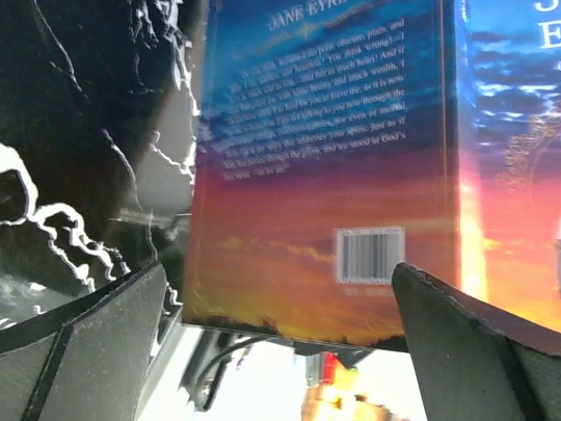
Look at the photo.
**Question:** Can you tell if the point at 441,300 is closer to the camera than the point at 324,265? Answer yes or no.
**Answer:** yes

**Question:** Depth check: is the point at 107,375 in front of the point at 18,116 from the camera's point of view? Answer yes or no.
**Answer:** yes

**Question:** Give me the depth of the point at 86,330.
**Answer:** about 9.0 centimetres

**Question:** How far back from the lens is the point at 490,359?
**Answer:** about 8.1 centimetres

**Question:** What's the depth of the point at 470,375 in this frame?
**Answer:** about 9.1 centimetres

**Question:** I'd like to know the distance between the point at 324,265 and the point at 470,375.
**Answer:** about 9.6 centimetres

